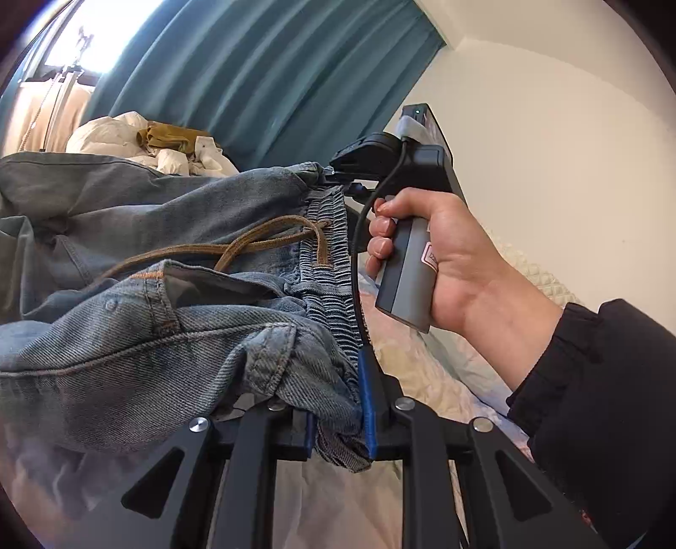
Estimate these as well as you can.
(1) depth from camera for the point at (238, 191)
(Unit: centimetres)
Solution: Roughly 21.6 cm.
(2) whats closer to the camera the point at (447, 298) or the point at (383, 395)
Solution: The point at (383, 395).
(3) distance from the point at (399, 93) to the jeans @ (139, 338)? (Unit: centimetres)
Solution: The distance is about 204.9 cm.
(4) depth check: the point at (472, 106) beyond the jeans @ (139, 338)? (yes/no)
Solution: yes
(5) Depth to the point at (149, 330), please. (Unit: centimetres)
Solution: 8.8 cm, roughly.
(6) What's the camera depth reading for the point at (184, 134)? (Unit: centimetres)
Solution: The camera is 73.1 cm from the point at (184, 134).
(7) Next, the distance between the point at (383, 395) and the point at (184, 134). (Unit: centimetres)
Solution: About 107.9 cm apart.
